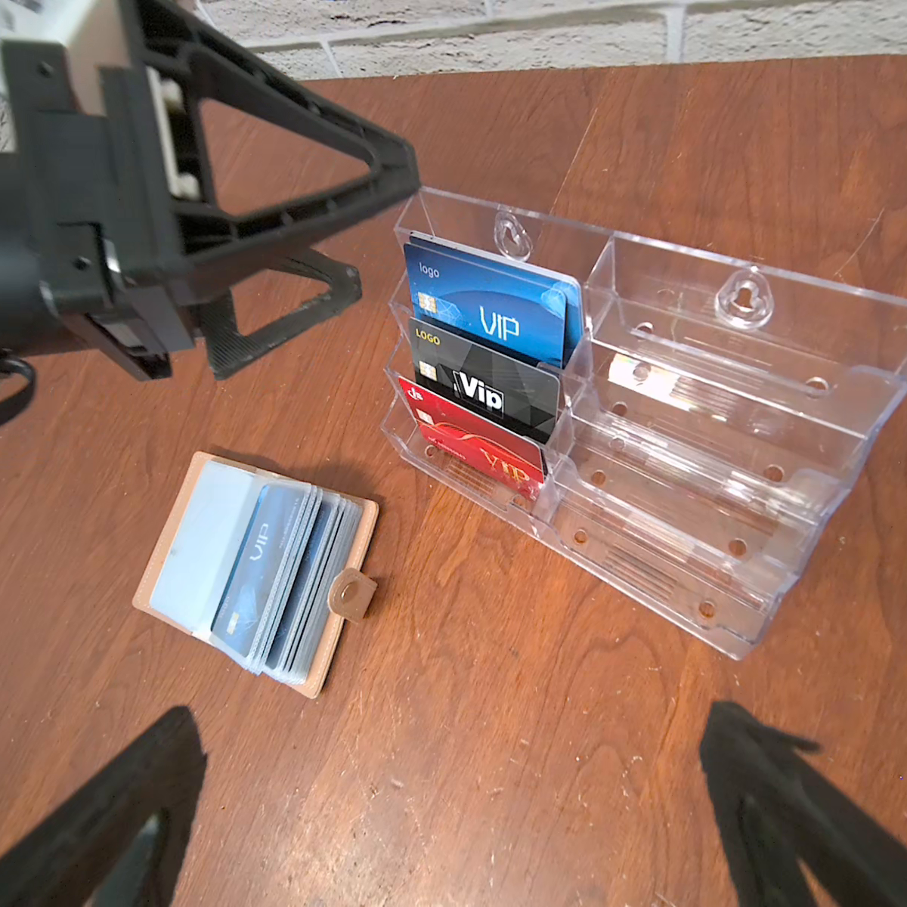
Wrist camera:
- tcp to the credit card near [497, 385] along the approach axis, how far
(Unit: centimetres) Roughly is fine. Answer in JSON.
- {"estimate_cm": 16}
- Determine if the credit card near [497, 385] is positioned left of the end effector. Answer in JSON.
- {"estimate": false}
